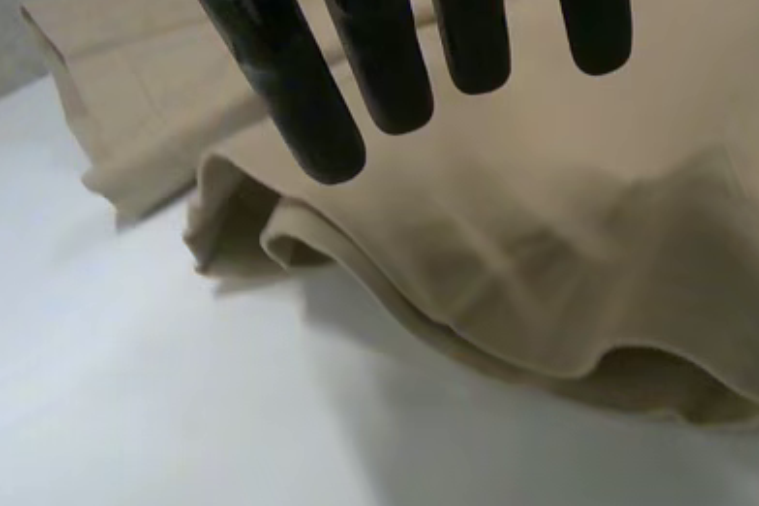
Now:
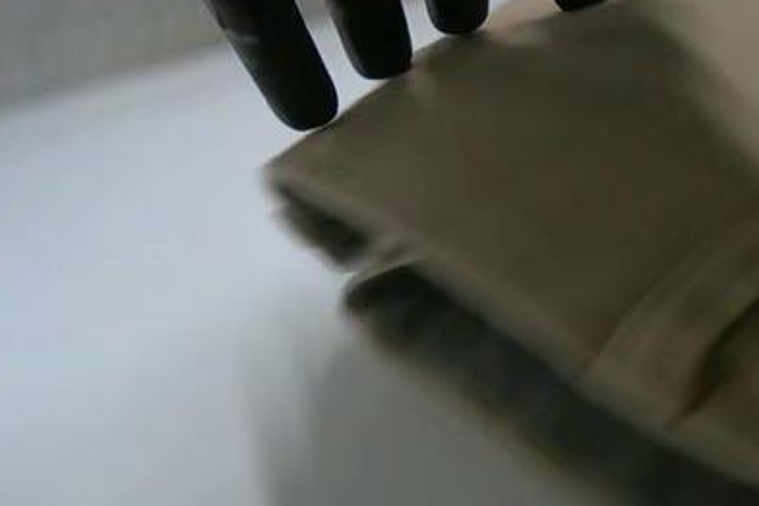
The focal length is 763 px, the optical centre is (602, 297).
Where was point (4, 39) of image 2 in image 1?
out of view
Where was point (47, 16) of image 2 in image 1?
out of view
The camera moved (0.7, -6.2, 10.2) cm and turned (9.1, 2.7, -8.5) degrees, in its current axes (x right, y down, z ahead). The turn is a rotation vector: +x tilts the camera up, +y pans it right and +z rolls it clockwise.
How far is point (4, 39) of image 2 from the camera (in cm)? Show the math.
Match in image 1: out of view, so can't triangulate
Estimated depth ≈ 53.2 cm
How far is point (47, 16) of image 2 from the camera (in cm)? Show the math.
Match in image 1: out of view, so can't triangulate
Estimated depth ≈ 53.9 cm
